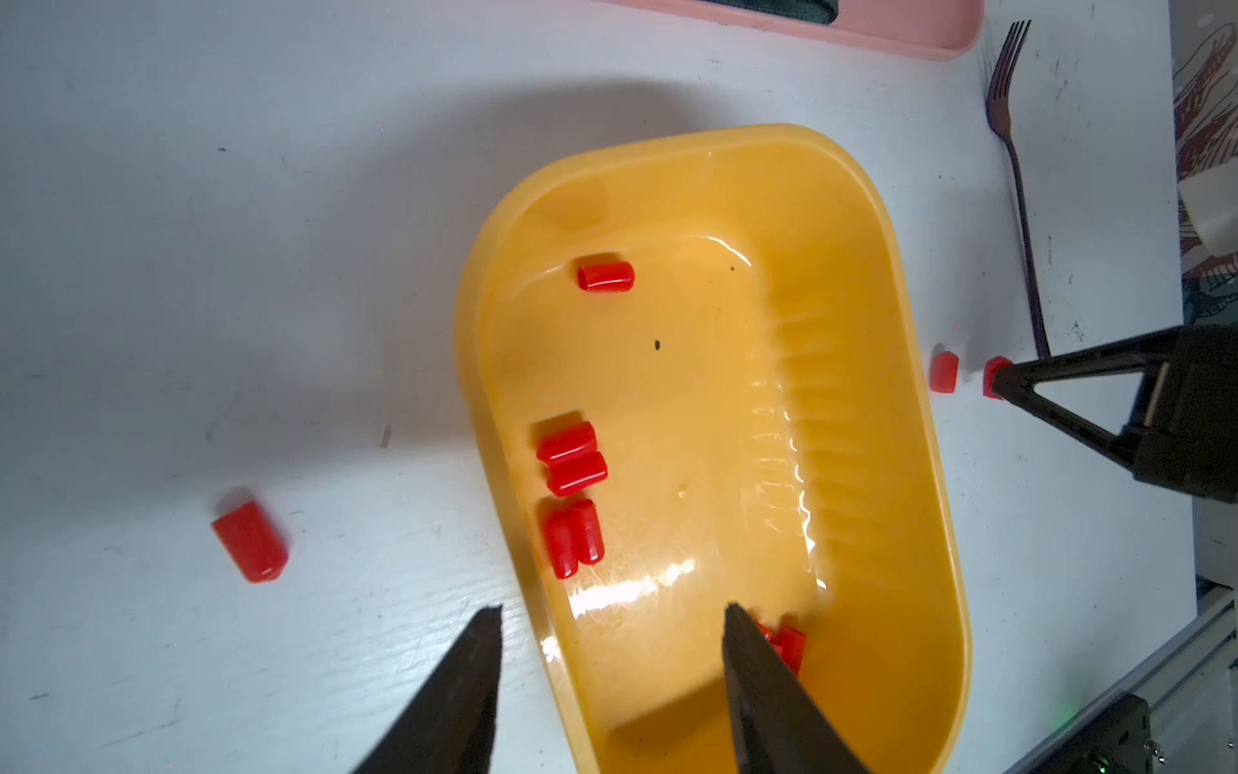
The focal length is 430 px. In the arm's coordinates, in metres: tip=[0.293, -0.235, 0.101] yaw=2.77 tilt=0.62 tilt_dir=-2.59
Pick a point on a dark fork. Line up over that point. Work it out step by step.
Dark fork: pixel (999, 87)
Spot straight below the gripper: (529, 519)
Gap right in the picture ≈ 0.312 m
Gap up in the picture ≈ 0.233 m
Picture right, in the arm's axes = (cos(yaw), sin(yaw)) = (cos(2.77), sin(2.77)) = (-0.932, 0.363)
Picture up, in the arm's axes = (-sin(yaw), cos(yaw)) = (-0.363, -0.932)
Move = gap right × picture right + gap up × picture up = 0.312 × (-0.932, 0.363) + 0.233 × (-0.363, -0.932) = (-0.375, -0.104) m
New position = tip + move = (0.293, -0.235) + (-0.375, -0.104) = (-0.082, -0.339) m
Distance to move = √((-0.375)² + (-0.104)²) = 0.389 m
Lined up to begin with (within 0.02 m)? 0.389 ≥ 0.02, so no
